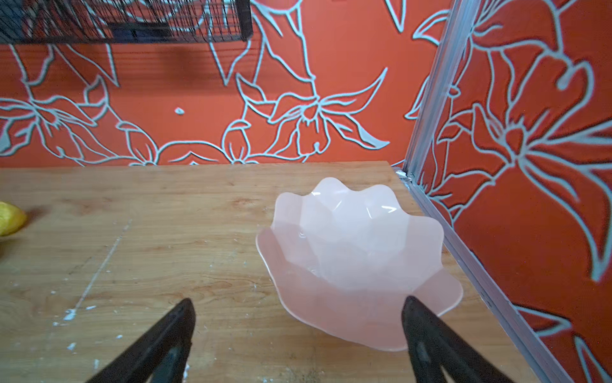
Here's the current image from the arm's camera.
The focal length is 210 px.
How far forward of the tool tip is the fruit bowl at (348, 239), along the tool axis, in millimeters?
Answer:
Approximately 227mm
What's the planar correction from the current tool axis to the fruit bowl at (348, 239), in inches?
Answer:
Right 3.5in; down 6.2in
